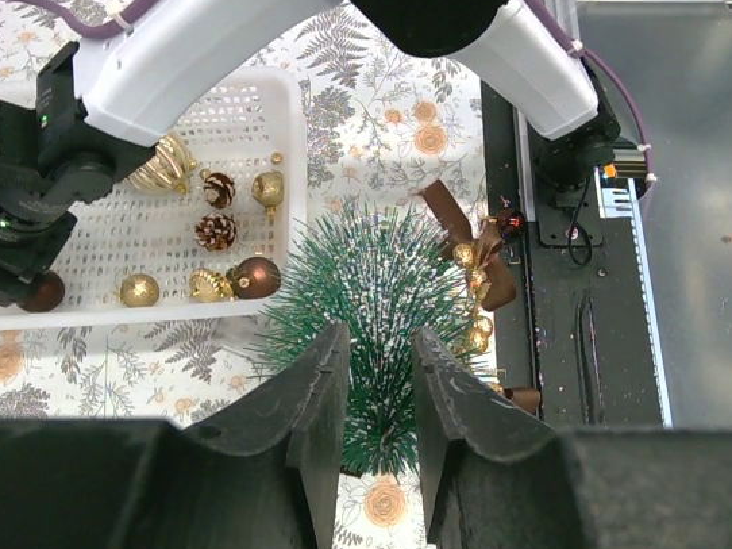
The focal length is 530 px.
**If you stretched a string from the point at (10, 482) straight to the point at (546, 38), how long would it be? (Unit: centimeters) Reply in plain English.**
Estimated: 40.7 cm.

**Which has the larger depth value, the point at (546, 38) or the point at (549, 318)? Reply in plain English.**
It's the point at (549, 318).

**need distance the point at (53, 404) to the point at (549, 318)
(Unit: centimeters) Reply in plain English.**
Somewhere around 52.5 cm.

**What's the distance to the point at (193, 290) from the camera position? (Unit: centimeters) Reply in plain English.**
Approximately 55.3 cm.

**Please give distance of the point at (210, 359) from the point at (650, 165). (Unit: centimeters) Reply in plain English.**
Just about 54.3 cm.

